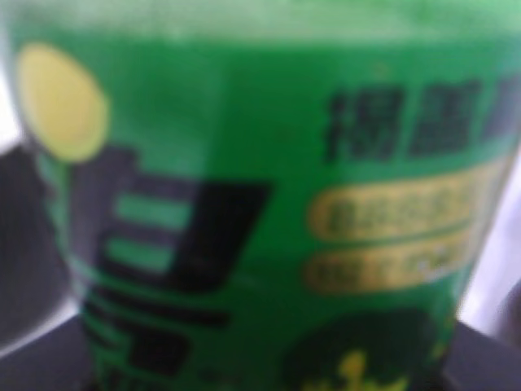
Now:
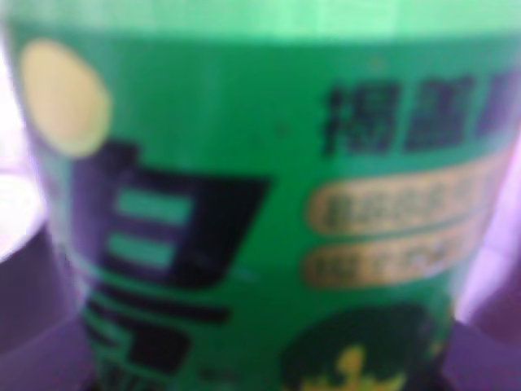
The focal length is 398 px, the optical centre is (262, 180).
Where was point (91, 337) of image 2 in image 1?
on the gripper
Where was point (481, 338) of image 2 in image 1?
on the gripper
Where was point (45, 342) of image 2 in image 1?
on the gripper
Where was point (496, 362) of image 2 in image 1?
on the gripper
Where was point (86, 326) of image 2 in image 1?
on the gripper
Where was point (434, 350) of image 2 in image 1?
on the gripper
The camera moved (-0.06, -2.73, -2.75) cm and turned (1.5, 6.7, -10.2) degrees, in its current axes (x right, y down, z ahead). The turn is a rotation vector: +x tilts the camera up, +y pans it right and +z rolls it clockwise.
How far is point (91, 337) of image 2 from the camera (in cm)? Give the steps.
Same point in image 1: it moves with the camera, so can't triangulate
Depth by eye ≈ 7.0 cm
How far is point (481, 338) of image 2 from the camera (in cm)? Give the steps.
Same point in image 1: it moves with the camera, so can't triangulate
Depth by eye ≈ 6.8 cm
